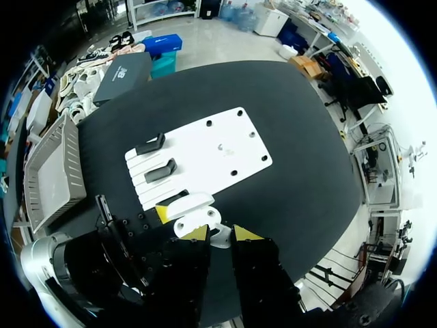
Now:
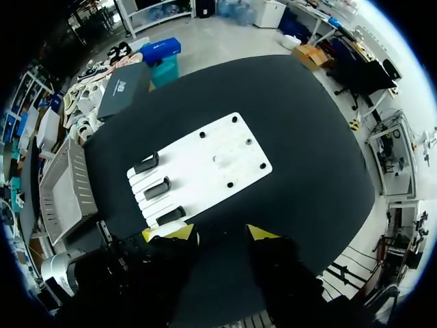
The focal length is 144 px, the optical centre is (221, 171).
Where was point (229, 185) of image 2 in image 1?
[233, 173]
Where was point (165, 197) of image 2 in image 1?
[166, 181]
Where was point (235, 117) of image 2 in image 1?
[240, 111]
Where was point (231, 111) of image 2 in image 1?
[236, 105]
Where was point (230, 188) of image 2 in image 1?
[234, 176]
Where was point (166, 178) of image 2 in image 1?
[171, 160]
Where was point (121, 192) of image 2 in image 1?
[115, 175]
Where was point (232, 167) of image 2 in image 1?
[236, 156]
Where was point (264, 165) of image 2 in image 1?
[266, 157]
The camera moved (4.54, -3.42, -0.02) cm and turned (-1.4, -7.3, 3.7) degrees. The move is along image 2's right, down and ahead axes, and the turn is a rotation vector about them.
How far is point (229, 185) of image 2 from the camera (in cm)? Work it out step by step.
In image 1: (233, 173)
Lens distortion: small
Without the rotation = (233, 173) rotated by (1.4, 7.3, -3.7) degrees = (252, 168)
Disparity in x = 252 − 229 = 23 px
Pixels from centre = 252 − 221 = 31 px
Depth = (focal length × move right − pixels from centre × move ahead) ÷ disparity = (144 × 4.54 − 31 × (-0.02)) ÷ 23 = (653.76 − (-0.62)) ÷ 23 = 654.38 ÷ 23 = 28.5 cm
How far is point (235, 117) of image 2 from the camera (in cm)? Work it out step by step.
In image 1: (240, 111)
Lens distortion: too large to triangulate
Depth by eye ≈ 30.5 cm
